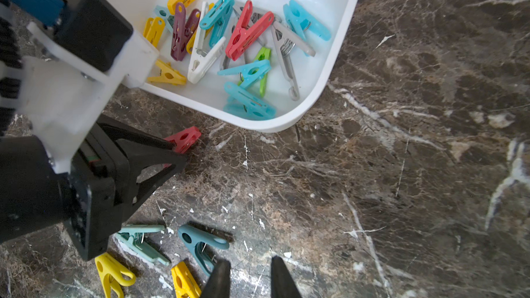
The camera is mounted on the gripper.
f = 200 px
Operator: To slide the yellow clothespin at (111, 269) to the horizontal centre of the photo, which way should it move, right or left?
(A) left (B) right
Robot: B
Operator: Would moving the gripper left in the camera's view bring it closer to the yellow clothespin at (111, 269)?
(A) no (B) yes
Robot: B
